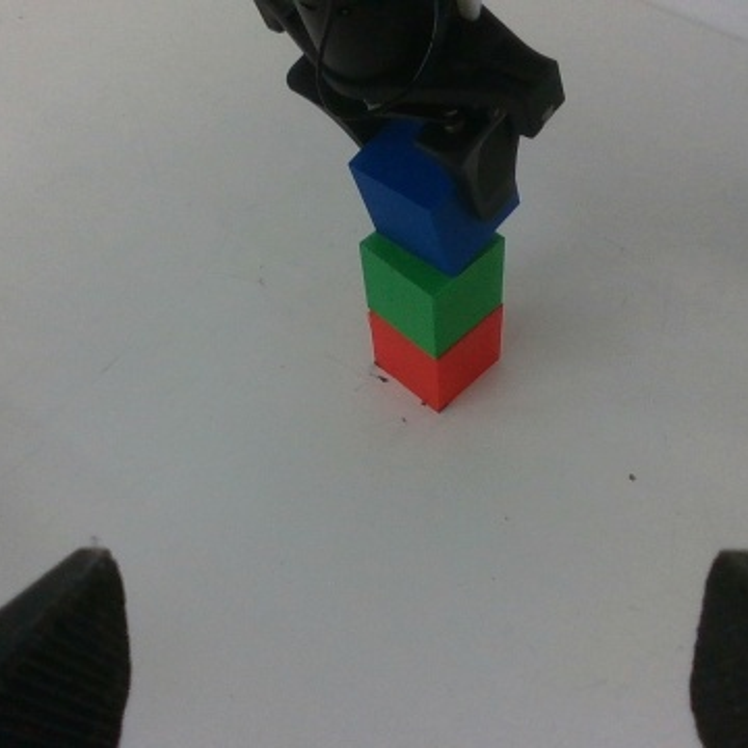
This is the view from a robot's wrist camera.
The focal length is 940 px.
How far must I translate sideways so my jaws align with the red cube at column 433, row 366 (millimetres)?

30 millimetres right

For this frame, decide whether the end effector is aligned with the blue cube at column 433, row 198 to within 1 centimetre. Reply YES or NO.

NO

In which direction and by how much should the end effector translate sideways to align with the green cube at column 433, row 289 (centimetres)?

2.6 centimetres right

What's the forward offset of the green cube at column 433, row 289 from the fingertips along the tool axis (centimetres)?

31.1 centimetres

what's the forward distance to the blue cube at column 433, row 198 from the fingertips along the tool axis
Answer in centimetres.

28.2 centimetres

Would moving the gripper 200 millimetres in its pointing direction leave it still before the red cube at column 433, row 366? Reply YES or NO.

YES

